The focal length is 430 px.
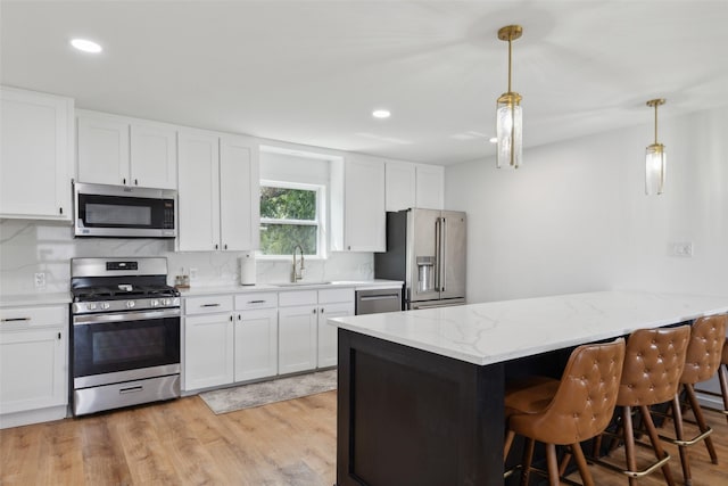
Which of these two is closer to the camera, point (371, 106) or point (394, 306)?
point (371, 106)

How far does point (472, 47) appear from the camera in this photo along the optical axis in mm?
2381

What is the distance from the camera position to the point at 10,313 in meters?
2.96

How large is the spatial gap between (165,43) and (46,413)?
273 cm

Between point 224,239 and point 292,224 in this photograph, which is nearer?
point 224,239

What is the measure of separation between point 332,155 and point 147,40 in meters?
2.63

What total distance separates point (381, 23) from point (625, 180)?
9.61 feet

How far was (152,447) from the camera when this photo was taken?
2.74 m

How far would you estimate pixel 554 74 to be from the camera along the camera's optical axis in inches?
108

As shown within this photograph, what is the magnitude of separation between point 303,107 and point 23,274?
2568mm

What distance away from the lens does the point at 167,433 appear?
2.96m

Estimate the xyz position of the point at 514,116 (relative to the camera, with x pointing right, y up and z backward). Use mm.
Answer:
(688, 577, -1981)

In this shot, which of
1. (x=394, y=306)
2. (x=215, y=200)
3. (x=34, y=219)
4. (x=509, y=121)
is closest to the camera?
(x=509, y=121)

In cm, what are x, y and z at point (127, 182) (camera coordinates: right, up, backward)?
(-196, 50, -361)

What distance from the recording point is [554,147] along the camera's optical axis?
176 inches

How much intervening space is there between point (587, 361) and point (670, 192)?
279 centimetres

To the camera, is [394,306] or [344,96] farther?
[394,306]

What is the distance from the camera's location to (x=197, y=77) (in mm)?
2805

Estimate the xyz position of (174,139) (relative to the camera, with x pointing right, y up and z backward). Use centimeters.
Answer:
(-167, 91, -383)

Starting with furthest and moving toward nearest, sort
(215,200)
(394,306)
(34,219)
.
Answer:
1. (394,306)
2. (215,200)
3. (34,219)

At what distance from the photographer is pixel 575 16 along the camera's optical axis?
2057 millimetres

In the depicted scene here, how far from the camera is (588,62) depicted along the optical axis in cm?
256

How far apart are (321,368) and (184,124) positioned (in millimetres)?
2658
